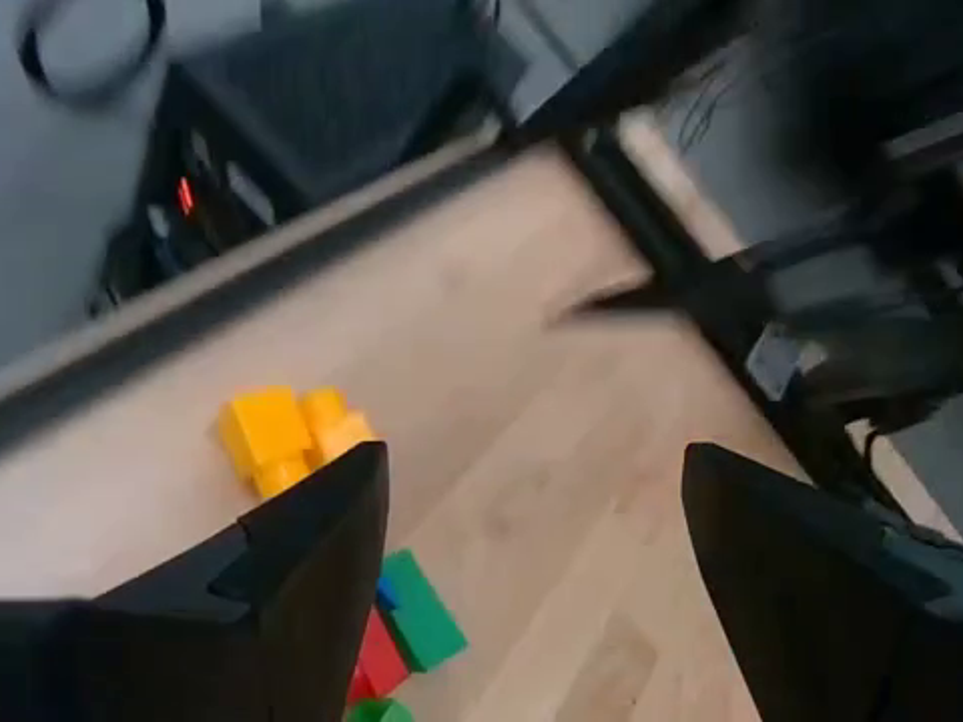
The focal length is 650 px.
Left or right: which way must the jaws travel to line up with the small yellow block near column 267, row 440? left
How far would the fingers have to move in a straight line to touch the long green brick near column 428, row 634? I need it in centimeters. Just the number. 26.5
Is the small yellow block near column 267, row 440 still farther away than 9 cm along the line the tool tip is pointing? Answer yes or no. Yes.
